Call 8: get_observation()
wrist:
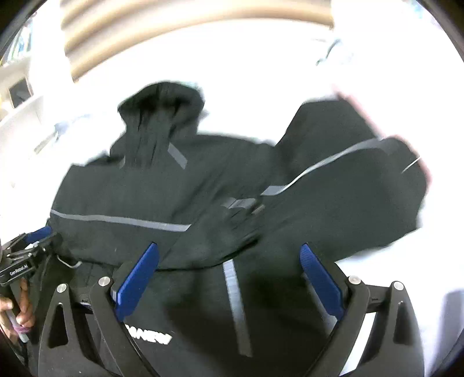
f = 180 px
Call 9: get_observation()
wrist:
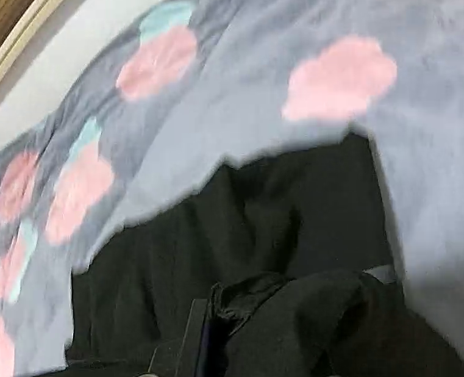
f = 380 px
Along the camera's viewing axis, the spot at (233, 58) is 59 centimeters out.
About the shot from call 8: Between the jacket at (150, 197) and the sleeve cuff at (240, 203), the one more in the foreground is the sleeve cuff.
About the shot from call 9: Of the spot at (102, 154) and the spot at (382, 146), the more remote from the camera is the spot at (102, 154).
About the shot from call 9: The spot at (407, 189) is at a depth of 33 centimeters.
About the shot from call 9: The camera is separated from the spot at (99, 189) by 67 centimeters.
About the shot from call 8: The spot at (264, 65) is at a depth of 65 centimeters.
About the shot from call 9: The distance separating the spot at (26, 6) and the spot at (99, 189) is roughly 47 centimeters.
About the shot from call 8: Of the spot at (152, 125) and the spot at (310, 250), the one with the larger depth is the spot at (152, 125).
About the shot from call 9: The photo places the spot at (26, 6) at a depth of 68 centimeters.
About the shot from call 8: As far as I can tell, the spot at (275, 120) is 38 centimeters from the camera.
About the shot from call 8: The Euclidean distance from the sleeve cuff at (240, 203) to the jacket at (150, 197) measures 14 centimeters.
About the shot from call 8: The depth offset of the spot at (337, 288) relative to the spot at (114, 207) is -18 centimeters.
